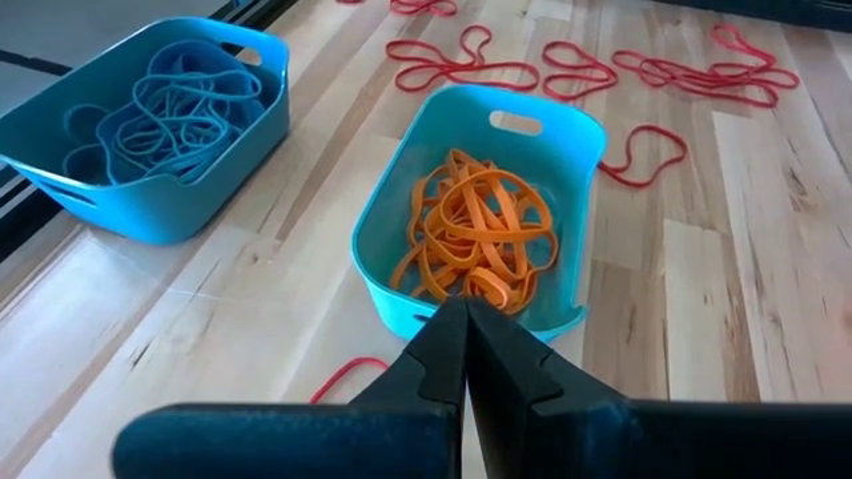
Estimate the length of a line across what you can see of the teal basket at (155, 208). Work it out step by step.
Actual size: about 15.3 cm
Edges: (58, 201), (287, 52)
Apparent size = sqrt((287 - 58)^2 + (201 - 52)^2) = 273 px
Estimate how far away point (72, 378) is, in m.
0.202
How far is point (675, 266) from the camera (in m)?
0.258
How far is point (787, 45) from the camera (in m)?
0.432
